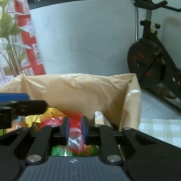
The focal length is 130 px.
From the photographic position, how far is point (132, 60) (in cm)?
136.8

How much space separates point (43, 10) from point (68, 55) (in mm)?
466

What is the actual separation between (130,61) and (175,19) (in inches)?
26.27

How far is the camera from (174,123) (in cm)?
39.2

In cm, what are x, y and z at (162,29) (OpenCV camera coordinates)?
(76.0, -60.9, 115.3)

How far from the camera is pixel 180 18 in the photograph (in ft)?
2.948

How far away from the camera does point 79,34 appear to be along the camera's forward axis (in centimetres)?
117.3

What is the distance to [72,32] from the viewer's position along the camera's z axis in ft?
3.727

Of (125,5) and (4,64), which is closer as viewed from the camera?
(4,64)

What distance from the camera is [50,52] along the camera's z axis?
1107mm

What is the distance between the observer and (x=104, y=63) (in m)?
1.426

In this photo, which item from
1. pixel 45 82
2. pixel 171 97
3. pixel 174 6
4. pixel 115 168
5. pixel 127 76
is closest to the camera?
pixel 115 168

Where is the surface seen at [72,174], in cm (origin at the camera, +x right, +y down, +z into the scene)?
(-0.6, 3.4, 4.7)

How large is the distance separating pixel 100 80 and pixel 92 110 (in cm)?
7.5

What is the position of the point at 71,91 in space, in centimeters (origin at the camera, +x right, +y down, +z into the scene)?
(-4.0, 0.2, 29.2)

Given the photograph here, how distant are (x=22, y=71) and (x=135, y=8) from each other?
1388 millimetres

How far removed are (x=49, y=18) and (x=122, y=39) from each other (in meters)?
0.819

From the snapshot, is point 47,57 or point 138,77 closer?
point 47,57

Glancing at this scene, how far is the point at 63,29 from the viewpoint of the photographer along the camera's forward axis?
108.5cm

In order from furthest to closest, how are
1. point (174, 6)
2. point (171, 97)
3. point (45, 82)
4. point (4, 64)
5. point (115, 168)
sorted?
point (171, 97) > point (174, 6) > point (4, 64) > point (45, 82) > point (115, 168)

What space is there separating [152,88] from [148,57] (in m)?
0.365

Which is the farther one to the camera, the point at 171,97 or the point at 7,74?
the point at 171,97

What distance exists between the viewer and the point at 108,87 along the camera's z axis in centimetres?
25.5
